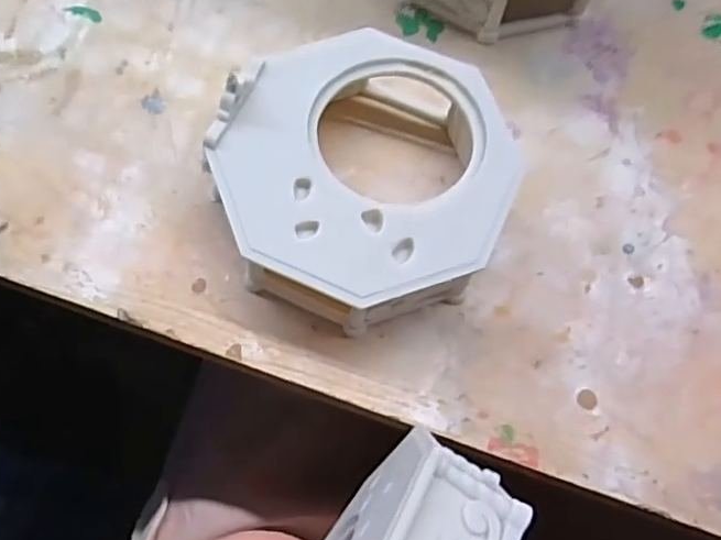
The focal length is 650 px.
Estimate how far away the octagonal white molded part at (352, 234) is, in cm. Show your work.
Edges: (230, 230), (510, 130)
True size ≈ 12.2 cm
Size in pixels = √((510 - 230)² + (230 - 130)²) = 297 px
Depth = focal length × true size / size in pixels = 650 × 12.2 / 297 = 26.7 cm
